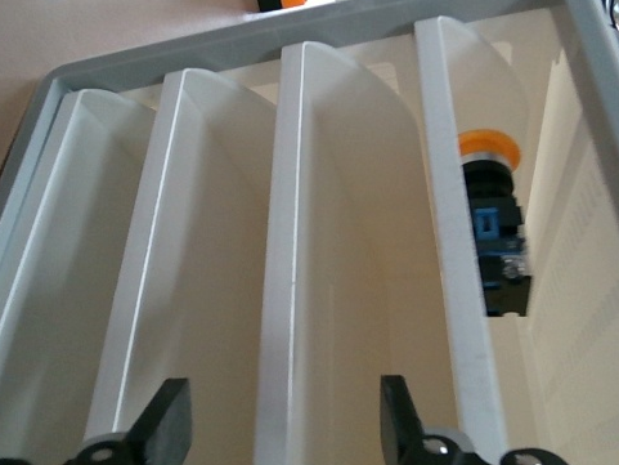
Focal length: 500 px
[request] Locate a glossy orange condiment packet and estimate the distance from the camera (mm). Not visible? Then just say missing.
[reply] missing
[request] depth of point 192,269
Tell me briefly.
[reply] Close to 242 mm.
